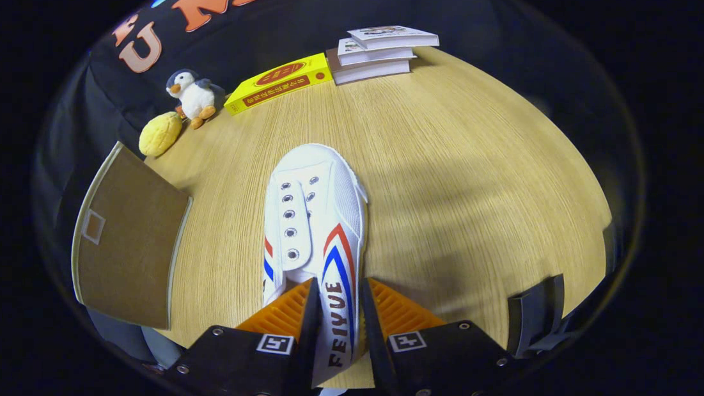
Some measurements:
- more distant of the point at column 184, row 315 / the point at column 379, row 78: the point at column 379, row 78
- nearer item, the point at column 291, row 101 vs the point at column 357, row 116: the point at column 357, row 116
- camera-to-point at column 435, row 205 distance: 7.2 inches
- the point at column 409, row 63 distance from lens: 14.1 inches
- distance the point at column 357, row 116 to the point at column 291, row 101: 6.8 inches
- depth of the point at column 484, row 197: 6.8 inches
